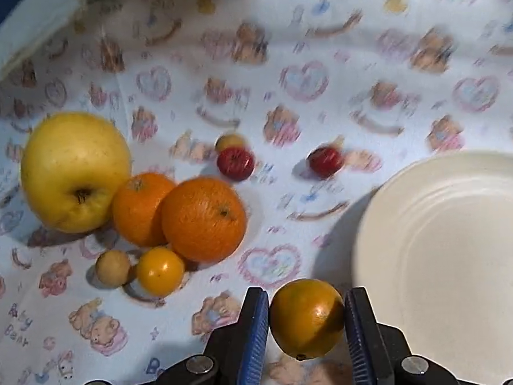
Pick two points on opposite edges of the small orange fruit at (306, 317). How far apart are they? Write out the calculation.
True size ≈ 2.9 cm
Edge pixels: (306, 278), (306, 360)
Apparent size = 360 − 278 = 82 px
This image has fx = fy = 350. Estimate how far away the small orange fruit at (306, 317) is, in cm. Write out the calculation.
Distance = focal length × true size ÷ apparent size = 350 × 2.9 ÷ 82 = 12.4 cm
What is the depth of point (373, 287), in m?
0.166
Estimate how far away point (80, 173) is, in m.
0.185
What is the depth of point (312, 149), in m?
0.277
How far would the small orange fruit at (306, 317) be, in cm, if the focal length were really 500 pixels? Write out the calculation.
Distance = focal length × true size ÷ apparent size = 500 × 2.9 ÷ 82 = 17.7 cm
